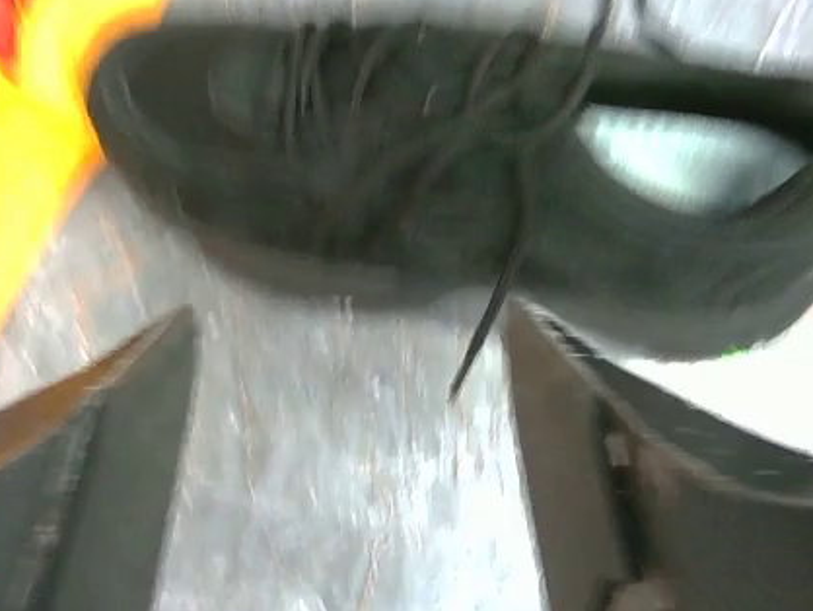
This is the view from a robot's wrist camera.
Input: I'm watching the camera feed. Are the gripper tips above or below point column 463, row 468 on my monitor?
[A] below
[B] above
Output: B
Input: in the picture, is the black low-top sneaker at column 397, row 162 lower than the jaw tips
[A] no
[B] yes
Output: A
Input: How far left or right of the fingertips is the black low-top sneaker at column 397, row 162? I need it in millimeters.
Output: 14 mm right.
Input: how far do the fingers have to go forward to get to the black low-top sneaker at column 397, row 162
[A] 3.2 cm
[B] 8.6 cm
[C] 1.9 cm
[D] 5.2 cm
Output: B
